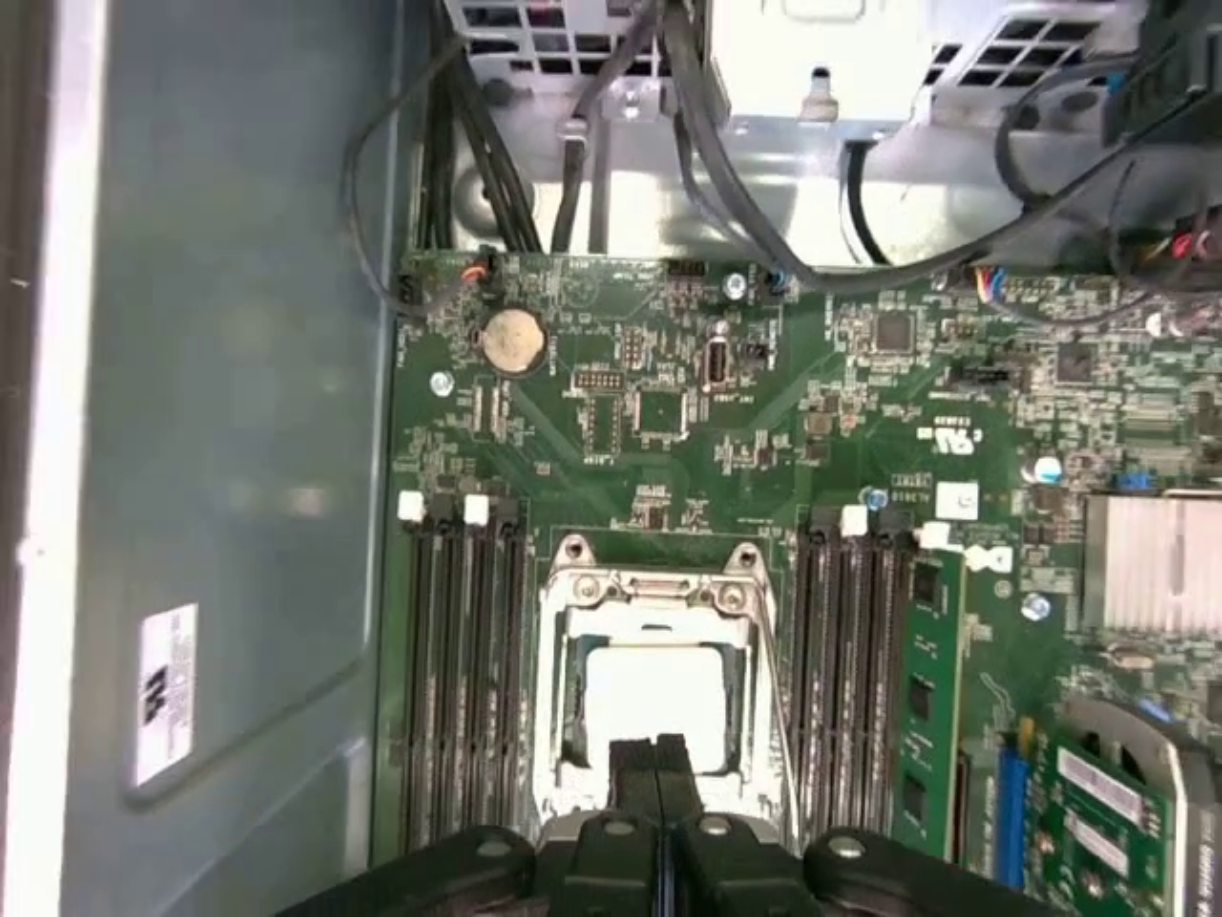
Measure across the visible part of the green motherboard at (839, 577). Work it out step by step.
True span ≈ 25.3 cm
Edges: (385, 552), (1191, 598)
Span in the image = √((1191 − 385)² + (598 − 552)²) = 807 px
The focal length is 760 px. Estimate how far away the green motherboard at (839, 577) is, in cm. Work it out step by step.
Distance from the camera = focal length × true span / span in the image = 760 × 25.3 / 807 = 23.8 cm
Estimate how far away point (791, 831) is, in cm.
24.0
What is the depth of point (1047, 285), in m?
0.242
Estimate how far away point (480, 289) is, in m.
0.250
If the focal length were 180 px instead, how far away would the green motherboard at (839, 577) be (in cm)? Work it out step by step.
Distance from the camera = focal length × true span / span in the image = 180 × 25.3 / 807 = 5.6 cm
